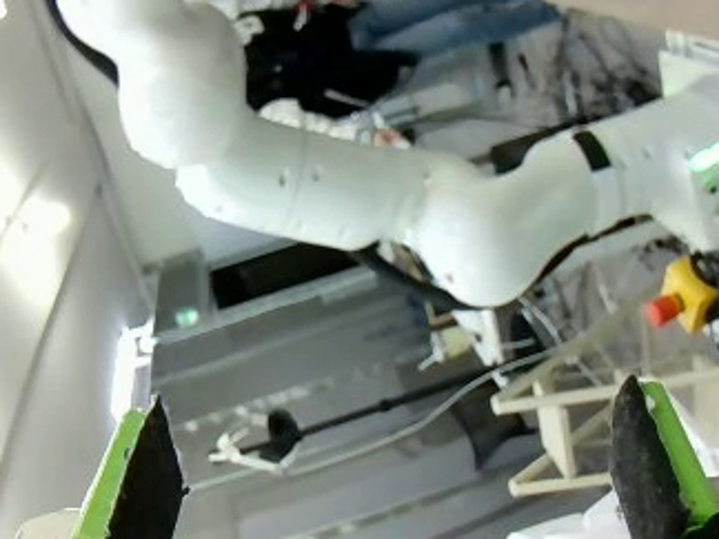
Tell me how far into the scene pixel column 533, row 486 sits, measured from the camera. [feet] Leave out the unit.
8.2
I'm wondering how far pixel column 533, row 486 is from pixel column 52, row 493. [feet] Leave out the unit.
6.9
Range to pixel column 41, row 249 (feet)? Leave out the unit.
14.1
I want to know how far pixel column 227, row 322 is from pixel column 41, row 249. [feet] Leave out the unit.
5.1
From this vantage point, how far off is pixel column 47, row 54 (feet)? Leave out the unit.
17.8
